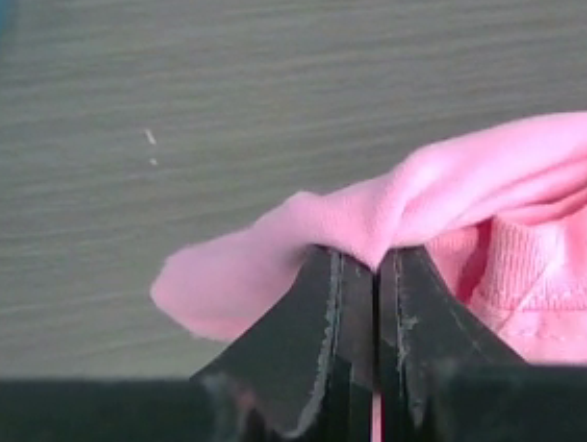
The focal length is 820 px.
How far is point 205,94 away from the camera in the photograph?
1.851 ft

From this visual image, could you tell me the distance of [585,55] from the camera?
586mm

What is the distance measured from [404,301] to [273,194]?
453mm

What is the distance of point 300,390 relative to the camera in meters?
0.074

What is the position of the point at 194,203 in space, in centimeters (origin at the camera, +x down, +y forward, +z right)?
(-1.3, 54.7, -6.3)

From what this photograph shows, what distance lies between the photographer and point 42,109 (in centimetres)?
55.6

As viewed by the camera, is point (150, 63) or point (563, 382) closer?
point (563, 382)

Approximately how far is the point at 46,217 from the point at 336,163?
18.8cm

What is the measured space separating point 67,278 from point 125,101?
0.399ft

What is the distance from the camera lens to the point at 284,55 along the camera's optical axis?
0.574m

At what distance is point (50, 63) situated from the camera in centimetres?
56.4

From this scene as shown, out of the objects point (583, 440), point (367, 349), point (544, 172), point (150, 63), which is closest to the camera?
point (583, 440)

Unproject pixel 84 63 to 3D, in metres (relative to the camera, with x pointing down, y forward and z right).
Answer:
(-0.107, 0.565, -0.141)

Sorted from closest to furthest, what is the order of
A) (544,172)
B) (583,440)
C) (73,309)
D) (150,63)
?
1. (583,440)
2. (544,172)
3. (73,309)
4. (150,63)

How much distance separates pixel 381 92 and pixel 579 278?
1.411 ft

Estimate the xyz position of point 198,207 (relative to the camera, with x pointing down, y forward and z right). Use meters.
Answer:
(-0.010, 0.546, -0.061)

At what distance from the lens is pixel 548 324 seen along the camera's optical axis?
15.4 centimetres

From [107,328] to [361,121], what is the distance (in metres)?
0.212

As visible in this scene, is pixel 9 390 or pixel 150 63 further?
pixel 150 63

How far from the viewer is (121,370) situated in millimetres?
521

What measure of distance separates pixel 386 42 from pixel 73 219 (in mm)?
244

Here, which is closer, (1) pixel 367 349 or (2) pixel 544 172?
(1) pixel 367 349

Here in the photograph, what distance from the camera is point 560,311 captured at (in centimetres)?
15.4
